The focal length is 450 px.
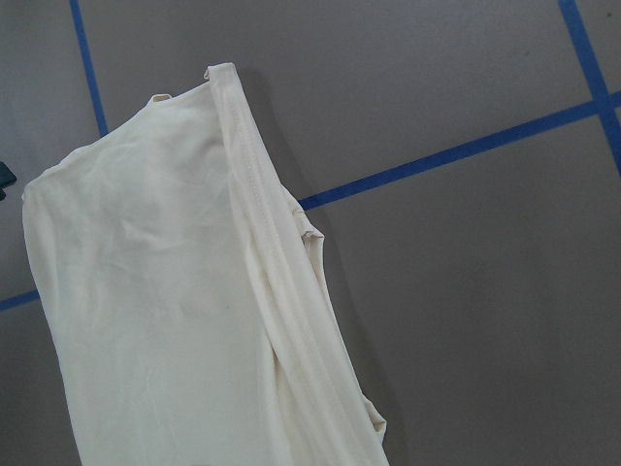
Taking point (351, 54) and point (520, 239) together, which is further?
point (351, 54)

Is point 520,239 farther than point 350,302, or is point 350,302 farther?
point 350,302

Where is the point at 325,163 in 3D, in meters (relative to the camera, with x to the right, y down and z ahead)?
(0.011, -0.054, 0.359)

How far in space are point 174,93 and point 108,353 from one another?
9.79 inches

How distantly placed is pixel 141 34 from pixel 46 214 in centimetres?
19.5

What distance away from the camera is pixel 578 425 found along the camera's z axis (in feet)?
0.984

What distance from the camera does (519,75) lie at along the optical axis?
0.318m

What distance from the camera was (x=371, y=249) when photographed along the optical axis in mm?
346

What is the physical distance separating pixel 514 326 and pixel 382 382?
0.342 ft

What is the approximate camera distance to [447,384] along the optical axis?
1.071 ft

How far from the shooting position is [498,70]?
322mm

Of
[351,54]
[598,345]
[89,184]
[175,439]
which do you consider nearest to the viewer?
[598,345]

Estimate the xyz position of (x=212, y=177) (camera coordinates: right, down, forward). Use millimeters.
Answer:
(-85, -47, 387)

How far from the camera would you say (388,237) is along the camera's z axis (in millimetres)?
342

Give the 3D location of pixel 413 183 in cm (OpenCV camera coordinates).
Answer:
(7.7, -3.7, 33.7)

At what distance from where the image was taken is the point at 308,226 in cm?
35.1

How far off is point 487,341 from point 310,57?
257 mm

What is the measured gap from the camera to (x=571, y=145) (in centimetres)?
30.7

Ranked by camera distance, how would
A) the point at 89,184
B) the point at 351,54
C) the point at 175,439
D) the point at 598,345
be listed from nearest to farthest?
the point at 598,345 → the point at 351,54 → the point at 175,439 → the point at 89,184

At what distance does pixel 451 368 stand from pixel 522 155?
16.0 centimetres

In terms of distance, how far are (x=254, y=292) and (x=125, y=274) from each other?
0.447 feet

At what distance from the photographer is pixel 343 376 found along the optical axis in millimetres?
336

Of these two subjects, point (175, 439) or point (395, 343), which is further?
point (175, 439)
